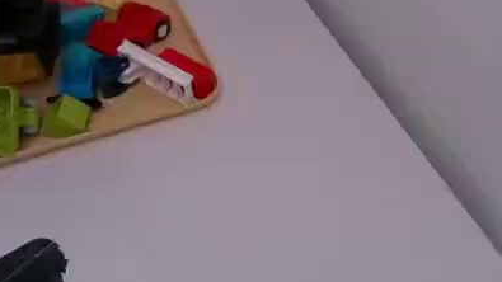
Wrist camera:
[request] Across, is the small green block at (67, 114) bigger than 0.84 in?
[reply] yes
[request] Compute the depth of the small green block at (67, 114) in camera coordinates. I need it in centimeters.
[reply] 48.7 cm
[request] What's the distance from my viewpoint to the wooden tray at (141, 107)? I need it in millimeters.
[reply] 537 mm
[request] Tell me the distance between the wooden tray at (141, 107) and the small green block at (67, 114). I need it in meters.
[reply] 0.076 m
